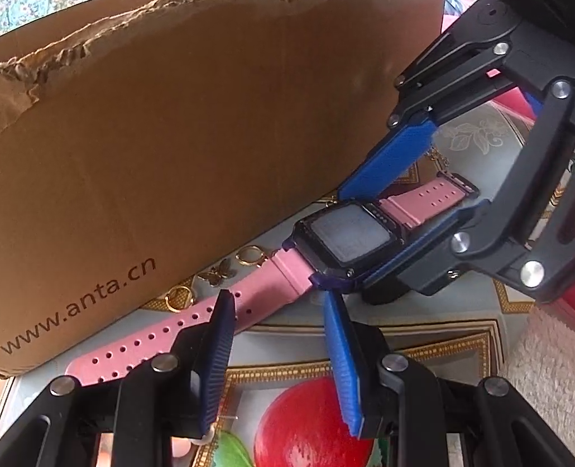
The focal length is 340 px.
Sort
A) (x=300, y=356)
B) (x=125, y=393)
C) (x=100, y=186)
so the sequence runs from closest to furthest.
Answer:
(x=125, y=393), (x=100, y=186), (x=300, y=356)

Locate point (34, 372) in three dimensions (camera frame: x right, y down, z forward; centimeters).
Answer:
(-10.8, 6.2, 10.9)

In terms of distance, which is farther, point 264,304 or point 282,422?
point 264,304

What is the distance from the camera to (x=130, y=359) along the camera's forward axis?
4.52 inches

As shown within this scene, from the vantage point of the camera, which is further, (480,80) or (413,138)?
(413,138)

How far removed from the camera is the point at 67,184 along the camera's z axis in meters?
0.083

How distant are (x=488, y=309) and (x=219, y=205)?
0.126 meters

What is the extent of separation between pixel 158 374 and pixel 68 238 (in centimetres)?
5.4

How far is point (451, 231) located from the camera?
0.317 ft

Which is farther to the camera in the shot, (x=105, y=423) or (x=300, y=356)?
(x=300, y=356)

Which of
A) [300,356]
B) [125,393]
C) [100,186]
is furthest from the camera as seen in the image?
[300,356]

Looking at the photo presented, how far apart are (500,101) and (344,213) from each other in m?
0.260

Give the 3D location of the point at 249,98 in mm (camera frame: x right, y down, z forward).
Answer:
(-13, -47, 111)

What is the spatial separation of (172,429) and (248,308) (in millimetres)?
70

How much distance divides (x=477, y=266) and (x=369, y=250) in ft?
0.180

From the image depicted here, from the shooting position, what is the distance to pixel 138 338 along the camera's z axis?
4.79 inches

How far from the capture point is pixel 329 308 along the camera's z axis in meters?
0.109

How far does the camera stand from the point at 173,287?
0.142 metres

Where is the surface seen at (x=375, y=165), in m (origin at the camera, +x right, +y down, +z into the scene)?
(0.040, -0.030, 0.149)

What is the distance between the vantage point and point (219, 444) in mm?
98

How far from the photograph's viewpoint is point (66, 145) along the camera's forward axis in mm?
77

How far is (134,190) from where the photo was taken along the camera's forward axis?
0.102m

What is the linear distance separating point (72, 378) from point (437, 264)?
0.357 feet
